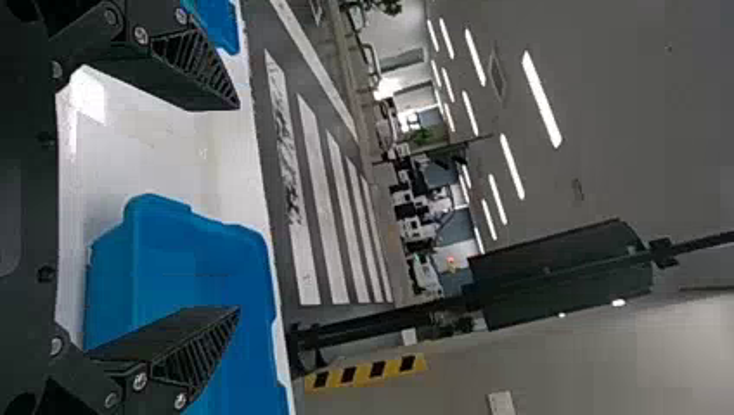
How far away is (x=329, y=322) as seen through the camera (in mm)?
3196

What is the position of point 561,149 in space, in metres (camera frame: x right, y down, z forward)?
(2.227, -0.664, 4.415)

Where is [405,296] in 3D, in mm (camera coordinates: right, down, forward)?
(664, 1833, 7573)

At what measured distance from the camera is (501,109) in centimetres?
652.1

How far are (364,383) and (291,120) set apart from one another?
94.81 inches

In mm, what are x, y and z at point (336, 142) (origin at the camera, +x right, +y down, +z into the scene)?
(-507, -885, 5273)

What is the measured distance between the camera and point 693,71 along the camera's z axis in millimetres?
2164

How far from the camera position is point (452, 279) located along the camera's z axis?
10645mm

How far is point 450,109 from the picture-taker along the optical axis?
8054 mm

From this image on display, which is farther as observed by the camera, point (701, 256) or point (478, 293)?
point (701, 256)

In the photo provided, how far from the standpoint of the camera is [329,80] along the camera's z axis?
6.018 meters

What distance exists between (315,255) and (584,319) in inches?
81.61

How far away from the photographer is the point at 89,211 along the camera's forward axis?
14.18 inches

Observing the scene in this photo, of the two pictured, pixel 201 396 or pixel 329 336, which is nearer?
pixel 201 396

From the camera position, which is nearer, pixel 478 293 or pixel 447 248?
pixel 478 293

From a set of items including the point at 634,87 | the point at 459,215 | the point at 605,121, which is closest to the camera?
the point at 634,87

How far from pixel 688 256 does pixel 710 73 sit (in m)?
1.272

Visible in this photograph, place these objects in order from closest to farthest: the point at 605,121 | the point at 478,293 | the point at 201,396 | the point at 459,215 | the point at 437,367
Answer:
1. the point at 201,396
2. the point at 478,293
3. the point at 437,367
4. the point at 605,121
5. the point at 459,215

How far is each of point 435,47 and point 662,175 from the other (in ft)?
21.350

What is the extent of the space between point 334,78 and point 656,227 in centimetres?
527.8

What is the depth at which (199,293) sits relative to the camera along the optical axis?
1.586 ft

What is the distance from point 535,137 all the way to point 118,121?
5.513 m

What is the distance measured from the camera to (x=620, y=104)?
2.975 meters
